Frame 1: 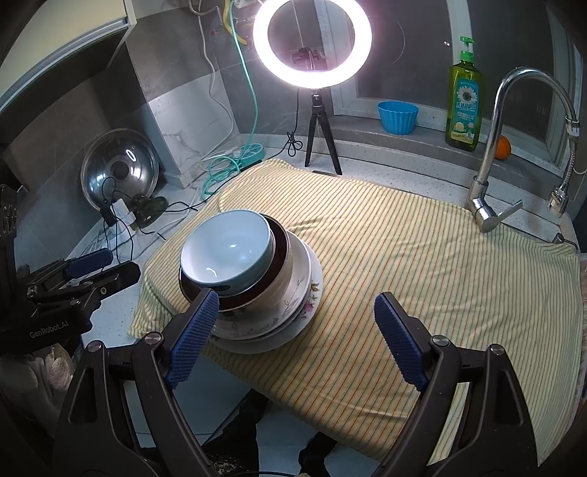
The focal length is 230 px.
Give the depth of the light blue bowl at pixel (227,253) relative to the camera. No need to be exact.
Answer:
23cm
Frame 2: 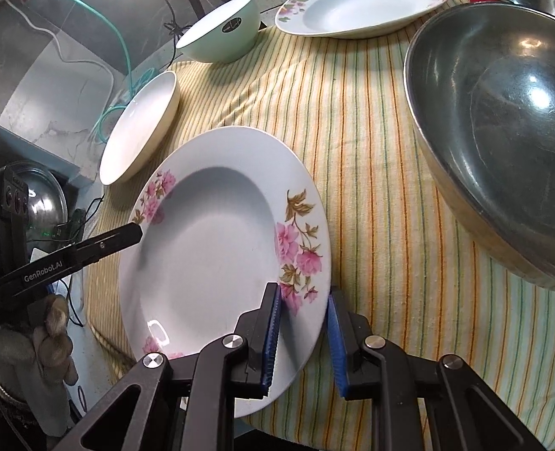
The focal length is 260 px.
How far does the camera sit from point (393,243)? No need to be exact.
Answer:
11cm
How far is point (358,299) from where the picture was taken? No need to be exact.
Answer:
12cm
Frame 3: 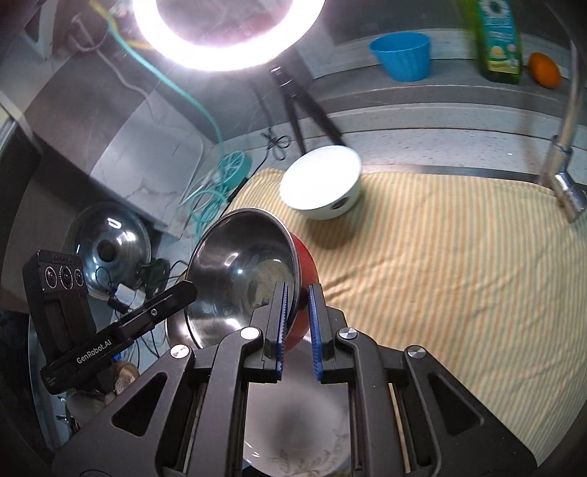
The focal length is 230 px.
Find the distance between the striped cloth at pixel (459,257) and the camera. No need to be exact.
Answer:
19cm
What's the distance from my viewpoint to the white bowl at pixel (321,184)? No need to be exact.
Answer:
26cm
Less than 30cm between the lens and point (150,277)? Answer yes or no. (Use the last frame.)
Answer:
no
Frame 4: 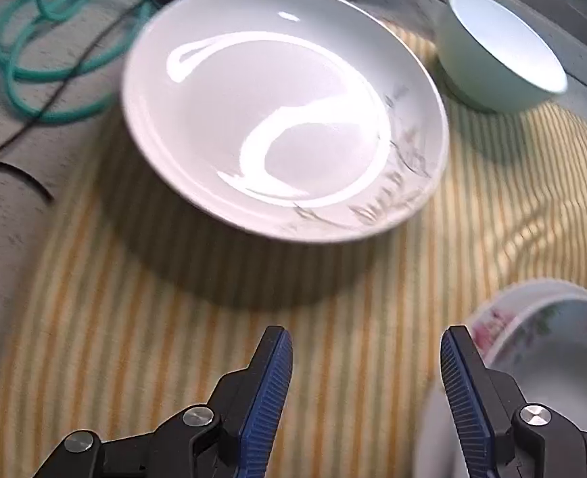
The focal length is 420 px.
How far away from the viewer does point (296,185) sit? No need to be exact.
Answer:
21cm
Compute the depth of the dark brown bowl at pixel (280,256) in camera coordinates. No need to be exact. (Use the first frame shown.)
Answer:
23cm
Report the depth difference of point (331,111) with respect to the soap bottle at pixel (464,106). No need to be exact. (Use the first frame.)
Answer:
29cm
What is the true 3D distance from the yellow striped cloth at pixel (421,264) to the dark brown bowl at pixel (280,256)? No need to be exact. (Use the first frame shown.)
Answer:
22cm
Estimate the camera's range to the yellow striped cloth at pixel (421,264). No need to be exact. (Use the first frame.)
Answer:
30cm
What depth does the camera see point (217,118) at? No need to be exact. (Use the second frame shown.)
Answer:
21cm
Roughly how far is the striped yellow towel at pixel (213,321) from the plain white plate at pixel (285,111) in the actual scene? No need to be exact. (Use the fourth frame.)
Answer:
12cm
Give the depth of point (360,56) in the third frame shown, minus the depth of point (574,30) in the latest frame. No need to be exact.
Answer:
-5cm
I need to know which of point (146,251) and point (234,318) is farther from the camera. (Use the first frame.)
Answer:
point (146,251)
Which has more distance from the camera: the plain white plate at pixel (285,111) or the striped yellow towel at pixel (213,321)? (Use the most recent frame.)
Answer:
the plain white plate
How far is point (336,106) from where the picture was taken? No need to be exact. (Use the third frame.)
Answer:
36cm
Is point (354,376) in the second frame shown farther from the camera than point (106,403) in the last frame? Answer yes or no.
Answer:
no
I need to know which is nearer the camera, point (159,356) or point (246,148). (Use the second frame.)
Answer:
point (159,356)
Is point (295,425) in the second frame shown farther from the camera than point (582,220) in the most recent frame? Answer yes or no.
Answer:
no
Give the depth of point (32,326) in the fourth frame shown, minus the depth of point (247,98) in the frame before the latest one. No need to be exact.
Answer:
-25cm
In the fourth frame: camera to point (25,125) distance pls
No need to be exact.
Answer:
21cm
